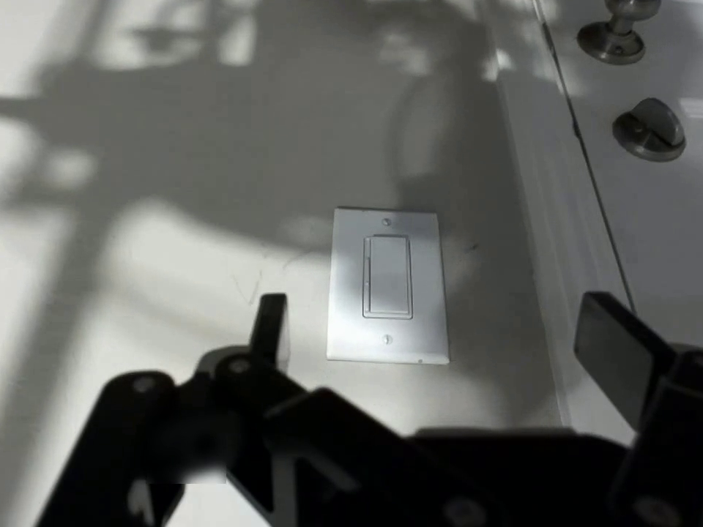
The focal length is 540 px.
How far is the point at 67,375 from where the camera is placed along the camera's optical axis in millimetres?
336

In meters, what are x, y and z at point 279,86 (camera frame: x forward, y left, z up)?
(0.451, 0.061, 0.149)

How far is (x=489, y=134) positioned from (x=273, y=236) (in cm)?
19.5

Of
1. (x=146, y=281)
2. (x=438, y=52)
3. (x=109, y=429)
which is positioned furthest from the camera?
(x=438, y=52)

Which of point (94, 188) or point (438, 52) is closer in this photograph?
point (94, 188)

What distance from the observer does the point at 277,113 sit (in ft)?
1.436

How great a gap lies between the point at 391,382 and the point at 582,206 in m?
0.202

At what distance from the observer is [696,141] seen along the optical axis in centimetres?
45.0

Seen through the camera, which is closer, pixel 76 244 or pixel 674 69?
pixel 76 244

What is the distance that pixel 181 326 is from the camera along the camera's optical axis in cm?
35.5

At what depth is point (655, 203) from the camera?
0.418 metres

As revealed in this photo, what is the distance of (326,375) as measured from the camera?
0.345 meters

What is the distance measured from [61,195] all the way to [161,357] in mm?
154

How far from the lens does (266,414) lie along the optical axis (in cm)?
9.5

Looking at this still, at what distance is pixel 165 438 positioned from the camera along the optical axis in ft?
0.340

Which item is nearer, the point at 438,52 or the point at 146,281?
the point at 146,281

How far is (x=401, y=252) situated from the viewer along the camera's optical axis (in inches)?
15.21

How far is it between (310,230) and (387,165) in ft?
0.275

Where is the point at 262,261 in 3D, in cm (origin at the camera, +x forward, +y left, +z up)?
(37.9, 6.3, 0.1)

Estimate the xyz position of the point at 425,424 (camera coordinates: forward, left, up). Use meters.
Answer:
(0.334, -0.045, -0.100)

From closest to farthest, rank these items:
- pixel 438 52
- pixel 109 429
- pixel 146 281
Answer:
1. pixel 109 429
2. pixel 146 281
3. pixel 438 52

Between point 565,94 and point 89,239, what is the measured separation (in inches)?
15.78

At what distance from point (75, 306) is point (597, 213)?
0.381 meters
